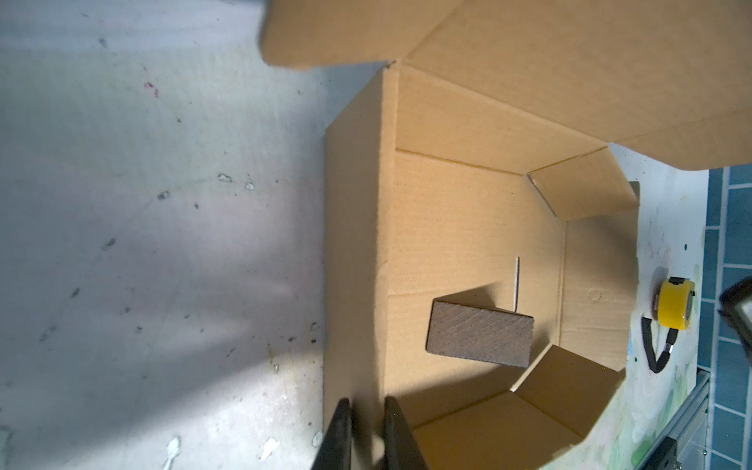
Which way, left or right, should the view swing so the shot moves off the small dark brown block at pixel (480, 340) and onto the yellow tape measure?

right

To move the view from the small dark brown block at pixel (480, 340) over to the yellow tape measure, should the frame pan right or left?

right

